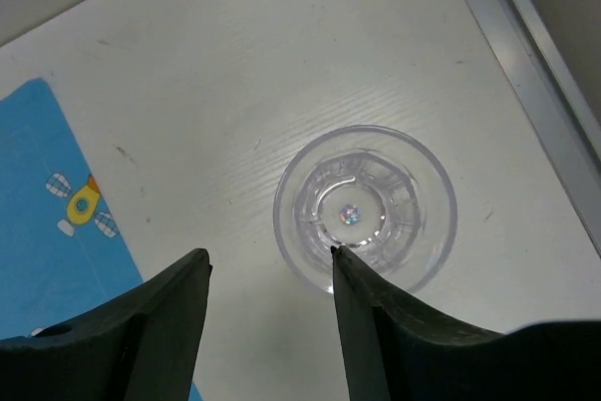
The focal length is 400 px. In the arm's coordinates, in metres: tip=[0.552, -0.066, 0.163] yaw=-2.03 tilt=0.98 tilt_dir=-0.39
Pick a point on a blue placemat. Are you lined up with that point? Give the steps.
Blue placemat: at (46, 254)
Spot straight below the gripper: (297, 248)
Offset right in the picture: about -0.188 m
Offset up in the picture: about -0.003 m
Picture right, in the arm's axes = (cos(yaw), sin(yaw)) = (cos(-2.03), sin(-2.03)) = (-0.443, -0.896)
Picture up, in the arm's axes = (-sin(yaw), cos(yaw)) = (0.896, -0.443)
Move = offset right * picture right + offset up * picture up = -0.188 * (-0.443, -0.896) + (-0.003) * (0.896, -0.443) = (0.081, 0.170) m
Target = tip + move = (0.552, -0.066) + (0.081, 0.170) = (0.633, 0.104) m
Length of the move = sqrt(0.081^2 + 0.170^2) = 0.188 m
Lined up (within 0.02 m)? 0.188 >= 0.02, so no
